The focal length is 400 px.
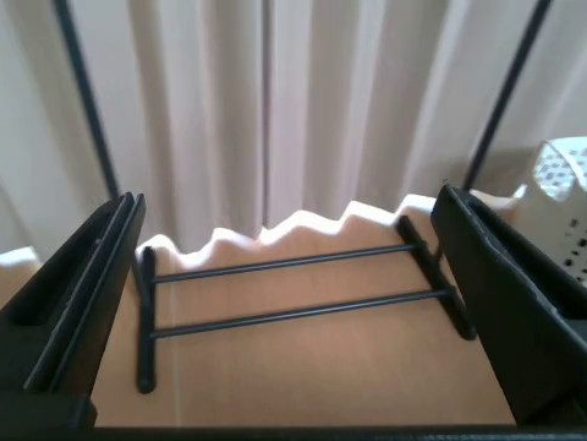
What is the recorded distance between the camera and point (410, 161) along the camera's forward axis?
1137mm

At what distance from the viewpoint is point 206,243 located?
45.29 inches

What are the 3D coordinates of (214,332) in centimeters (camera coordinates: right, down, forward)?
(-18.8, 26.5, 94.6)

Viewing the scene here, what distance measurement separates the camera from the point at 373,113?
1077mm

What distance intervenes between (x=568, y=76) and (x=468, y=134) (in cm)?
25.8

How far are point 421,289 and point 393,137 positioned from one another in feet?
1.337

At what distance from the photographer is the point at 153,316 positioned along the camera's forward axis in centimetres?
94.8

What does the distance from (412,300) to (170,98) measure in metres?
0.751

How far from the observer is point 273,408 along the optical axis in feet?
2.694

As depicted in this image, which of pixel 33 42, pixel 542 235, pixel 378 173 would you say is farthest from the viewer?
pixel 378 173

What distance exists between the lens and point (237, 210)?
43.33 inches

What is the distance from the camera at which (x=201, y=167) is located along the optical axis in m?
0.992

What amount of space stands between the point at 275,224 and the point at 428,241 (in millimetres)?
450

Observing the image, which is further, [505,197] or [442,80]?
[505,197]

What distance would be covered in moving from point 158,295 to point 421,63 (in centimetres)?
85.2

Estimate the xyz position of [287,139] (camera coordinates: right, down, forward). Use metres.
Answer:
(-0.015, -0.204, 1.007)

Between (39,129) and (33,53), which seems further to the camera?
(39,129)

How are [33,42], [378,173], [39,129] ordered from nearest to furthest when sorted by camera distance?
[33,42] < [39,129] < [378,173]

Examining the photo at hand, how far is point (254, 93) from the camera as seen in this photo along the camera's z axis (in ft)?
2.855

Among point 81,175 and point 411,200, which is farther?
point 411,200

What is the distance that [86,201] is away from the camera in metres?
0.977

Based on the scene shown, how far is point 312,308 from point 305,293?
50 mm

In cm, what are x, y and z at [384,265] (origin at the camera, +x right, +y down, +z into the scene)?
(24.7, 12.1, 113.2)
